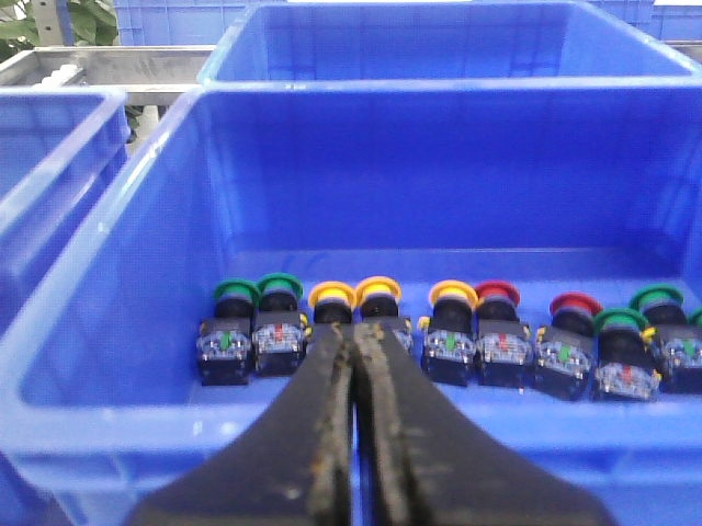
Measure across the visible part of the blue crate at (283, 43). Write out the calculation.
True size ≈ 41.8 cm
Edge pixels: (219, 44), (648, 36)
Size in the image = √((648 − 219)² + (44 − 36)²) = 429 px
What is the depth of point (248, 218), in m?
0.477
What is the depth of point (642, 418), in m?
0.169
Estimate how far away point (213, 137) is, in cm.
42.4
